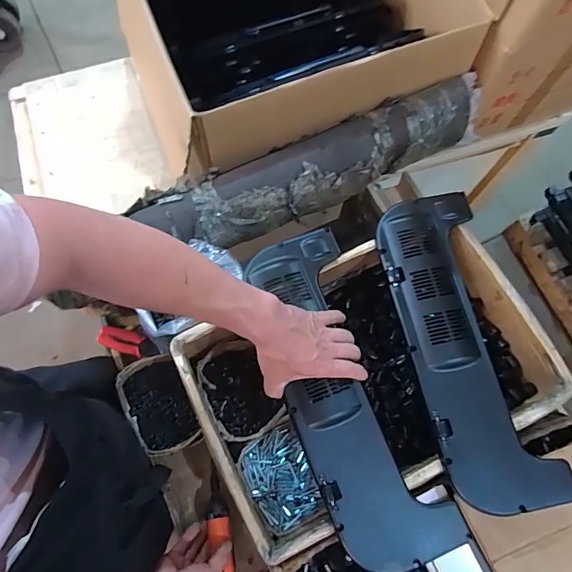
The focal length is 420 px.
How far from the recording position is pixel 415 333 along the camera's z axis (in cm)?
65.1

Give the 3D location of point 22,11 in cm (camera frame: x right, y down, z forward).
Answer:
(-126.6, -131.6, 201.5)

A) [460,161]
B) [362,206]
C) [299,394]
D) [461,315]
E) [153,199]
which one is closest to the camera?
[299,394]

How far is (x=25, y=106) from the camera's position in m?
1.030

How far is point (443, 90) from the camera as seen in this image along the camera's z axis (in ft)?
2.629

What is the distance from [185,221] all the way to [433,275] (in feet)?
1.345

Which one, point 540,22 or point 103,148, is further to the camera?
point 103,148

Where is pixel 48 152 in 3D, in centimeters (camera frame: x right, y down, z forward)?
(-57.2, -32.1, 100.0)

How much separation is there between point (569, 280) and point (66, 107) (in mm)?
1677

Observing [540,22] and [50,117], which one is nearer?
[540,22]

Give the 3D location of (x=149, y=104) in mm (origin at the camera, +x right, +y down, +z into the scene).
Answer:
(-361, -477, 1116)

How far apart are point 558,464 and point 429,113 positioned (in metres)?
0.606

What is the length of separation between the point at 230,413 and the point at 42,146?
0.800 meters

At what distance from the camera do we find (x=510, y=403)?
28.11 inches

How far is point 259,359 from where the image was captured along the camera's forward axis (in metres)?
0.539

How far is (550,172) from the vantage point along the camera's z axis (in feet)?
7.167

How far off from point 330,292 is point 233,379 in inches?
9.77

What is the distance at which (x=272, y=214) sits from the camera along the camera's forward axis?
2.443ft

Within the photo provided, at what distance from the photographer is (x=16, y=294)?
32.2 cm

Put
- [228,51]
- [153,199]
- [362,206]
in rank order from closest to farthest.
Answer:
[153,199], [228,51], [362,206]

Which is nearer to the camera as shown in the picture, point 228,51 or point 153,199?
point 153,199

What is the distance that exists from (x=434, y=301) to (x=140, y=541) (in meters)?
0.543

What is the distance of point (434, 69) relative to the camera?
789 millimetres
